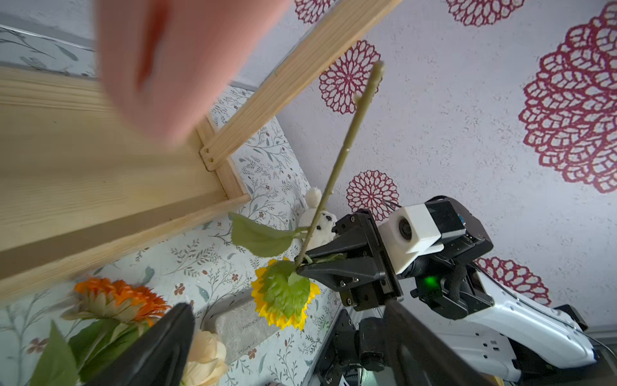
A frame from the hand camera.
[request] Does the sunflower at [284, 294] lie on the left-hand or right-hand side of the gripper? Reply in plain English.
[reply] In this image, the sunflower at [284, 294] sits on the gripper's left.
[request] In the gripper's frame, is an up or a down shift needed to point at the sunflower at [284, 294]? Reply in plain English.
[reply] For pointing at the sunflower at [284, 294], the required vertical shift in the tool frame is down.
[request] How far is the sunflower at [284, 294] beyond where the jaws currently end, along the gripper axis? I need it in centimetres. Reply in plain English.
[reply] To be level with the sunflower at [284, 294], the gripper must still advance 10.7 cm.
